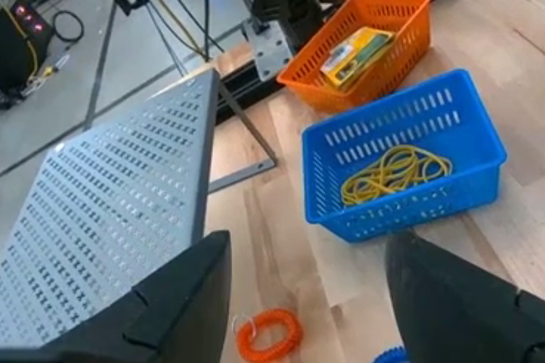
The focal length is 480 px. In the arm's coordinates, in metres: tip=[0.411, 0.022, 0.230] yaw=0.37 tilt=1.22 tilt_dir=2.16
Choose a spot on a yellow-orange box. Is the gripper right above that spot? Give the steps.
Yellow-orange box: pixel (350, 49)
Where the gripper would land: below the image
Offset right in the image ~ -0.022 m
Offset up in the image ~ 0.396 m
Image right, in the arm's axes = (cos(yaw), sin(yaw)) = (cos(0.37), sin(0.37)) = (0.932, 0.362)
Image up, in the arm's axes = (-sin(yaw), cos(yaw)) = (-0.362, 0.932)
Move = offset right * image right + offset up * image up = -0.022 * (0.932, 0.362) + 0.396 * (-0.362, 0.932) = (-0.164, 0.361) m
Target = tip + move = (0.411, 0.022) + (-0.164, 0.361) = (0.247, 0.383) m
Distance to move = sqrt((-0.164)**2 + 0.361**2) = 0.397 m
Lined up (within 0.02 m)? 0.397 >= 0.02, so no
